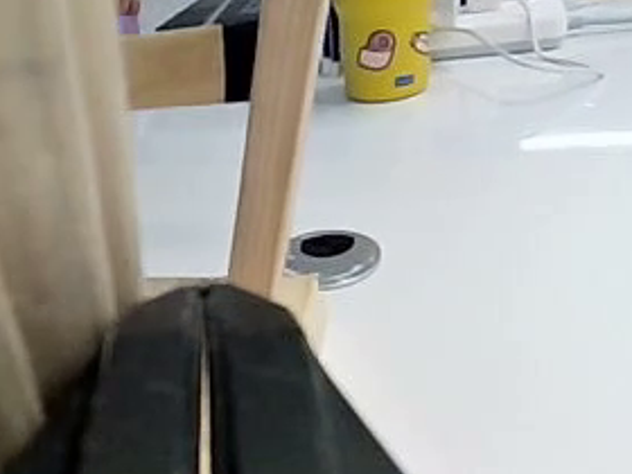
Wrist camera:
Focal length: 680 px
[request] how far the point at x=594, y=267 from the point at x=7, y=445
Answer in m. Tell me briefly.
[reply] It's about 0.308 m.
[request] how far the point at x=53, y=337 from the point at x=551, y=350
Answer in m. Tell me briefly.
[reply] It's about 0.245 m.
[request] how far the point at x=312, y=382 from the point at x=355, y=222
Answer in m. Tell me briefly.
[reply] It's about 0.333 m.
